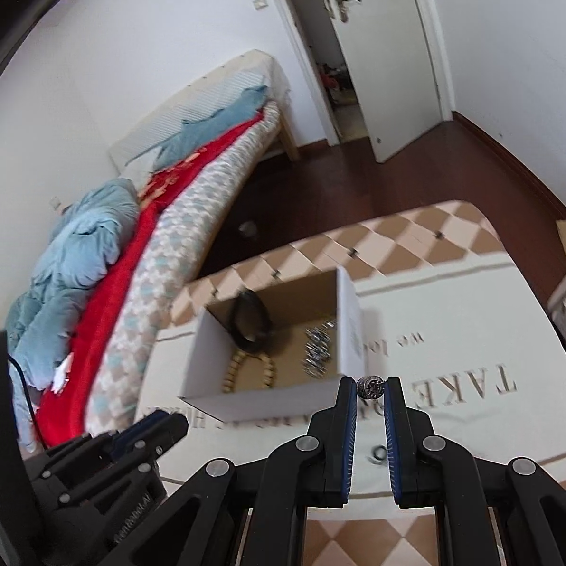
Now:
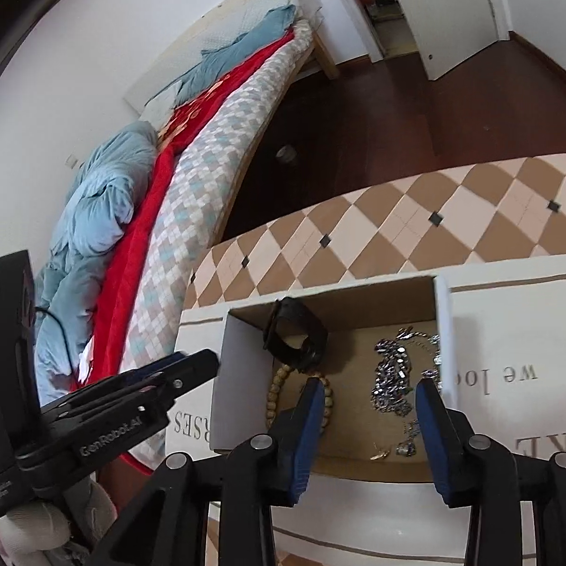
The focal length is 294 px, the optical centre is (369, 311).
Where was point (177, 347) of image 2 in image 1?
[151, 359]
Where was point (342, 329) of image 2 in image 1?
[283, 325]
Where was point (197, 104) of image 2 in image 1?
[174, 172]
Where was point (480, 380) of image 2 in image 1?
[380, 347]
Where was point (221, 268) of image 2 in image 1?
[194, 298]
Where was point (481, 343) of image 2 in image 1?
[380, 323]
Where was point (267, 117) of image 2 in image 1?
[235, 190]
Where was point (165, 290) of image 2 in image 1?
[143, 319]
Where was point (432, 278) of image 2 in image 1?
[335, 271]
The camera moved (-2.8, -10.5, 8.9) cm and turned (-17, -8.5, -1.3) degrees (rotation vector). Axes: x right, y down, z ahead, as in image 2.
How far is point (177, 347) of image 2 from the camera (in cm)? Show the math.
Match in image 1: (151, 359)
Lens distortion: too large to triangulate
Estimated depth ≈ 36.0 cm
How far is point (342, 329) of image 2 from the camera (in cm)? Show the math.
Match in image 1: (283, 325)
Lens distortion: small
Corrected for the turn = (283, 325) rotated by (17, 8.5, 1.3) degrees = (328, 236)
Parallax in y = 236 - 329 = -93 px
Pixels from centre = 236 - 311 = -75 px
Depth = (focal length × move down - pixels from centre × move ahead) / parallax = (294 × (-10.5) - (-75) × 8.9) / (-93) = (-3087 - (-667.5)) / (-93) = -2419.5 / (-93) = 26.0 cm
